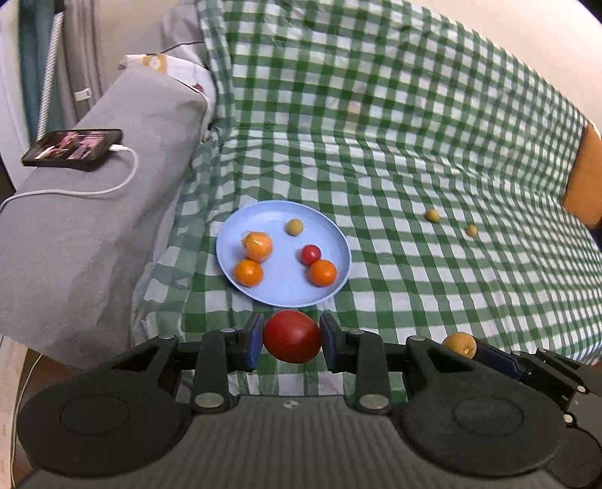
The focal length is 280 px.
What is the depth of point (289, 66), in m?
0.554
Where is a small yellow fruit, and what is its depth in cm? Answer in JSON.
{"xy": [294, 227], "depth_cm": 43.1}
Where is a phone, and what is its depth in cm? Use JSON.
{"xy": [73, 148], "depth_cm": 24.5}
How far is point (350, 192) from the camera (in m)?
0.541
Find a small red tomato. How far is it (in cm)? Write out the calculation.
Position in the image: (310, 254)
Edge pixels: (300, 261), (318, 248)
Apparent size = sqrt((318 - 300)^2 + (261 - 248)^2) = 22 px
Actual size ≈ 3.3 cm
Depth = focal length * actual size / apparent size = 280 * 3.3 / 22 = 42.0 cm
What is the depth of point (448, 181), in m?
0.633
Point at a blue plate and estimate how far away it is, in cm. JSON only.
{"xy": [274, 214], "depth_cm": 45.3}
